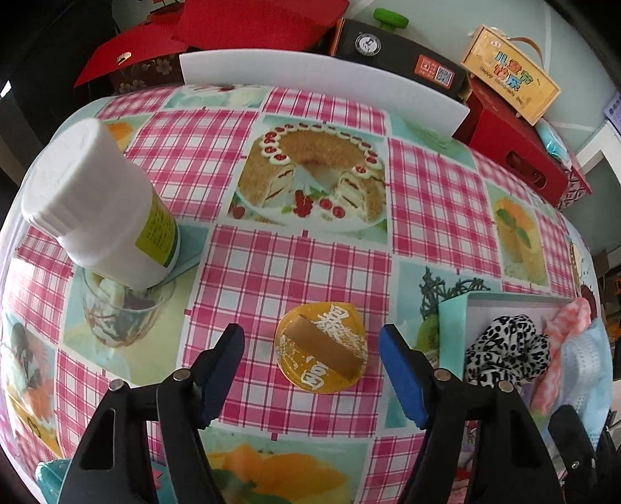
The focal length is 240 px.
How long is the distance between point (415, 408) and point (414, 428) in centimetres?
8.8

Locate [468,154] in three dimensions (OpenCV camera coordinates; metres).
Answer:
(0.192, -0.135, 0.216)

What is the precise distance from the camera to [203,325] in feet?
0.425

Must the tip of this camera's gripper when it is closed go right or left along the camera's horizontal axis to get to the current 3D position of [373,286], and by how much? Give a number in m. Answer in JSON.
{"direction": "right", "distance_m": 0.042}

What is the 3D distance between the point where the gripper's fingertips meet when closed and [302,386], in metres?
0.033

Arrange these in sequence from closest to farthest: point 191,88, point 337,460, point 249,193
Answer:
point 337,460 < point 249,193 < point 191,88

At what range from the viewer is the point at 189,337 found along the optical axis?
126 mm

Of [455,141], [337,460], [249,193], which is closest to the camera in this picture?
[337,460]

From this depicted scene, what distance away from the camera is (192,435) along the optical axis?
4.7cm

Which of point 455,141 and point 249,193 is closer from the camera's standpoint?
point 249,193

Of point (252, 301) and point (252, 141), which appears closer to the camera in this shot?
point (252, 301)

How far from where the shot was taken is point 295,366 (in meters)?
0.113

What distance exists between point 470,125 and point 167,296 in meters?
0.454

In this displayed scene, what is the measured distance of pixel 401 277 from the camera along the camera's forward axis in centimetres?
15.5

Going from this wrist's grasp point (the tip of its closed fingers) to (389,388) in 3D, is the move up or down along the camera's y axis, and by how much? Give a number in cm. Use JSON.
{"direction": "down", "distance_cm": 4.1}

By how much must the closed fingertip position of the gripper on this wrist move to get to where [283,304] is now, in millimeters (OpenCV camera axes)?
(-15, -12, 10)

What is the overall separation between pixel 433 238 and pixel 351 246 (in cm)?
7.1

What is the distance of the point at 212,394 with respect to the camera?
0.070m

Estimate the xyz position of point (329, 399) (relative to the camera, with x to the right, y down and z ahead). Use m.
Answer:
(0.012, 0.078, 0.123)

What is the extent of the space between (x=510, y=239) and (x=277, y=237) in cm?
24.0

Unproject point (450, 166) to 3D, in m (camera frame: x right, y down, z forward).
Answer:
(0.148, -0.105, 0.201)

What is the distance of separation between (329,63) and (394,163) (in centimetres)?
16.2

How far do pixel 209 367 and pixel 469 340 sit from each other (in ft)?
0.558

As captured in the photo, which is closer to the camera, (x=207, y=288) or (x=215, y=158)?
(x=207, y=288)

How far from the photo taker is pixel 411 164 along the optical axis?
7.52 inches

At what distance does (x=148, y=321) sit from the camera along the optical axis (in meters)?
0.125

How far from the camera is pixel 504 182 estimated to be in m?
0.216
